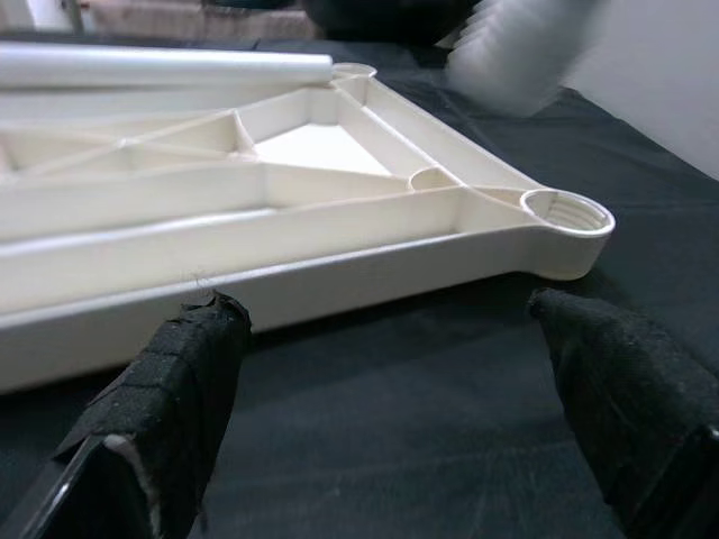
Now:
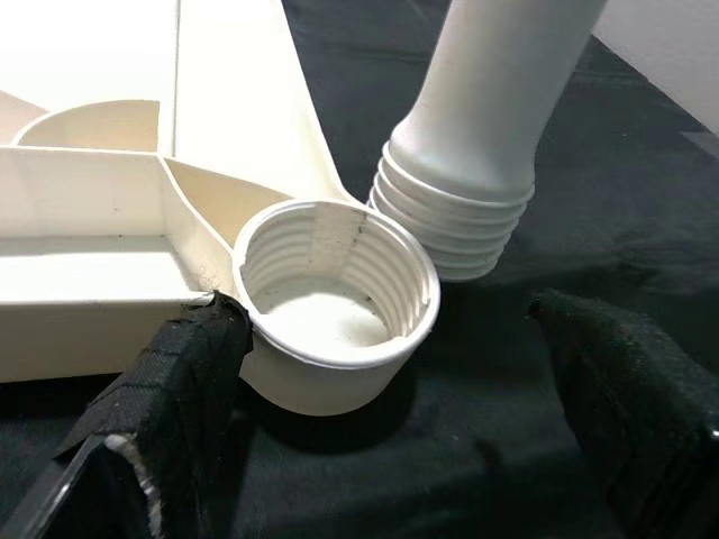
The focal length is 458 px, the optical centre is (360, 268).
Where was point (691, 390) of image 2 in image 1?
on the gripper
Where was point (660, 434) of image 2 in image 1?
on the gripper
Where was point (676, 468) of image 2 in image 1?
on the gripper
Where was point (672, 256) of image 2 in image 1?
out of view
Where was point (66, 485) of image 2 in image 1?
on the gripper
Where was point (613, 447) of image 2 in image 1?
on the gripper
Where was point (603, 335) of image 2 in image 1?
on the gripper
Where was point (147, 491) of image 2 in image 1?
on the gripper
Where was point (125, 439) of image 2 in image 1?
on the gripper
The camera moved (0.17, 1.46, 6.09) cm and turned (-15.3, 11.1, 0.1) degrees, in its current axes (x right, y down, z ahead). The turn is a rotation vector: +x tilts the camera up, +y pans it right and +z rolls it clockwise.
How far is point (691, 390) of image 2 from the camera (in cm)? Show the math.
Match in image 1: it moves with the camera, so can't triangulate
Estimated depth: about 6.2 cm
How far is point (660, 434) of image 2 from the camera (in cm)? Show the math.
Match in image 1: it moves with the camera, so can't triangulate
Estimated depth: about 6.4 cm
